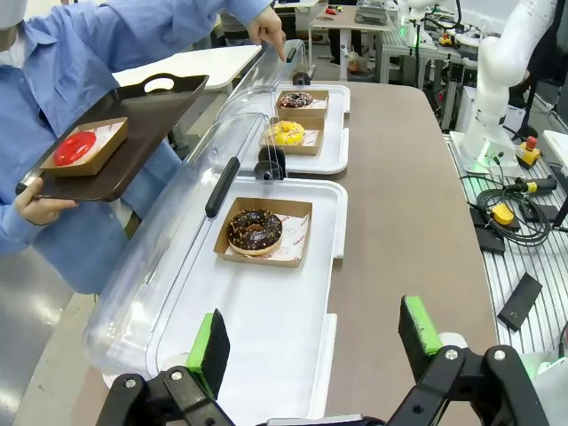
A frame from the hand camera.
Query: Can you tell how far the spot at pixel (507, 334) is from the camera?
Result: 552 mm
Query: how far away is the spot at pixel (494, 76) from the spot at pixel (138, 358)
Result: 1053 mm
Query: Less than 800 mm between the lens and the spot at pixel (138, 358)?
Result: yes
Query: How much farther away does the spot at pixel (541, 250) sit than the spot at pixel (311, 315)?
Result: 206 mm
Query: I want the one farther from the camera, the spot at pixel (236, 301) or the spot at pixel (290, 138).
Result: the spot at pixel (290, 138)
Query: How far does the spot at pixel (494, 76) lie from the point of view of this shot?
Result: 703 mm
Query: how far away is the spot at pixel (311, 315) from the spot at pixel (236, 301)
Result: 111 mm
